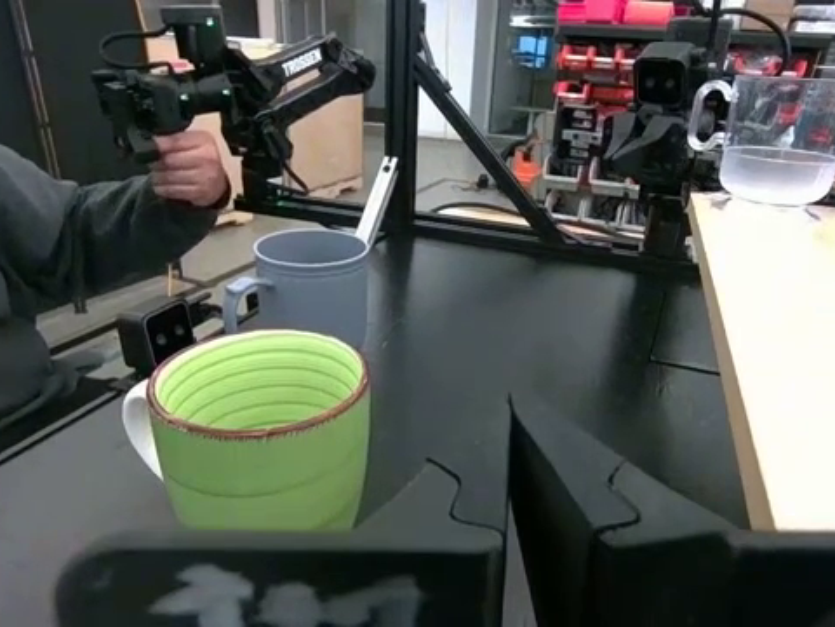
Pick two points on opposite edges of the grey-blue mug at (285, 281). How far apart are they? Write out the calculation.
Actual span: about 9.5 cm
Edge pixels: (242, 277), (366, 291)
Apparent span = sqrt((366 - 242)^2 + (291 - 277)^2) = 125 px
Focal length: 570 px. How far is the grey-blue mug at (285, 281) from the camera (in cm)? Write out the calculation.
Distance = focal length * actual span / apparent span = 570 * 9.5 / 125 = 43.3 cm
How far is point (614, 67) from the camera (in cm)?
182.7
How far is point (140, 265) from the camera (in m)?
0.599
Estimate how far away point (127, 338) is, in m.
0.457
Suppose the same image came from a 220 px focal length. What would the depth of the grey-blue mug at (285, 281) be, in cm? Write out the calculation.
Distance = focal length * actual span / apparent span = 220 * 9.5 / 125 = 16.7 cm
